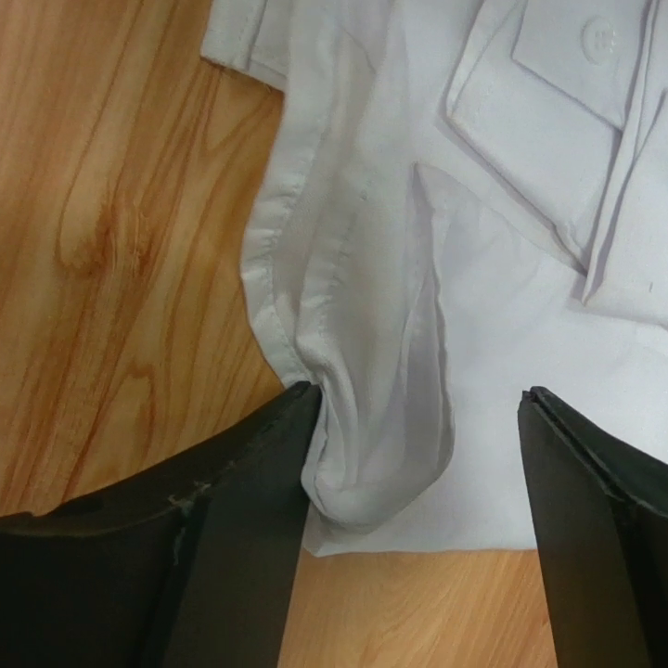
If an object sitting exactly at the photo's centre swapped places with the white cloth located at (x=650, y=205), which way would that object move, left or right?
right

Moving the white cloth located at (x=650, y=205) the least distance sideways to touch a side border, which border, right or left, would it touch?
right

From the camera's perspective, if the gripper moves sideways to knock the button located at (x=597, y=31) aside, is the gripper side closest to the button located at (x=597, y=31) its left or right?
right

